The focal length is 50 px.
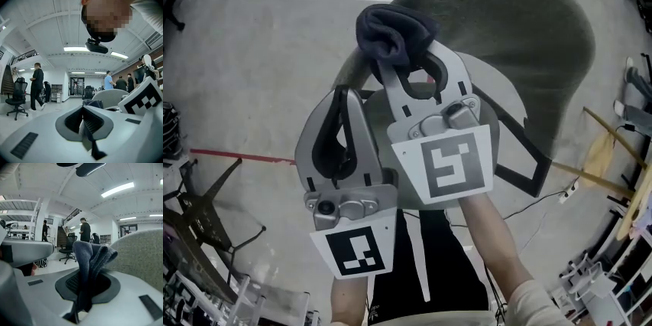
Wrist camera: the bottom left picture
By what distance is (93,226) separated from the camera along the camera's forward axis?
4.04 m

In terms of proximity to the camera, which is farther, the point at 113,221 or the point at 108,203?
the point at 113,221

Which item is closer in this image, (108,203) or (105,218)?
(108,203)

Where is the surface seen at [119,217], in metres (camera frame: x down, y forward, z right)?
(-2.107, 2.892, 2.844)

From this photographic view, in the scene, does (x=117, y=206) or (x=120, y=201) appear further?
(x=117, y=206)

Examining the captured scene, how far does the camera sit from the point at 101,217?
3403 millimetres

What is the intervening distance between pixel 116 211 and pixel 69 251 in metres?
3.65

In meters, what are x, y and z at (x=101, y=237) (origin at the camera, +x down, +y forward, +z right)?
(-0.504, 3.412, 1.405)

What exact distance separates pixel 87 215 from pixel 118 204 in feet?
7.41

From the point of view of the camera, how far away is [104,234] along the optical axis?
10.426ft

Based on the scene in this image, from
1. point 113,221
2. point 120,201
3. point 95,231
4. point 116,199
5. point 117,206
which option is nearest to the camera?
point 116,199

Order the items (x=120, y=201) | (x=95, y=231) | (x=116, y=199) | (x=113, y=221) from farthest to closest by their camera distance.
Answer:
(x=95, y=231) → (x=113, y=221) → (x=120, y=201) → (x=116, y=199)

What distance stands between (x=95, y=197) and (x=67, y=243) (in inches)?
94.28

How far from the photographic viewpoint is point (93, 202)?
6.742ft

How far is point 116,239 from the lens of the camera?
311.0 cm

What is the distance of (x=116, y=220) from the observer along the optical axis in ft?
10.86

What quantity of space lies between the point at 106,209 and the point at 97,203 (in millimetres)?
818

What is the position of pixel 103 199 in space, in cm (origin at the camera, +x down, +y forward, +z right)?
(-214.5, 176.4, 98.2)

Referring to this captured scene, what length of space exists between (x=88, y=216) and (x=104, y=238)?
2196 mm

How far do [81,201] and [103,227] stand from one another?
224.9 centimetres

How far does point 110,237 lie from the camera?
9.413 ft

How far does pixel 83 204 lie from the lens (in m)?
2.36

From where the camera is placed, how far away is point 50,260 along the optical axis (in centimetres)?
175.8
